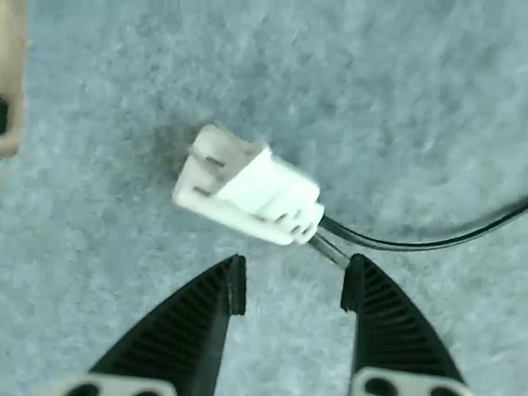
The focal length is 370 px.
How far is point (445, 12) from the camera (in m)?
0.144
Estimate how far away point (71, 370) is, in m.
0.169
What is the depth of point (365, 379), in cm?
7.5
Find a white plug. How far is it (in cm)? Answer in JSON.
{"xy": [233, 181], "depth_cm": 13.8}
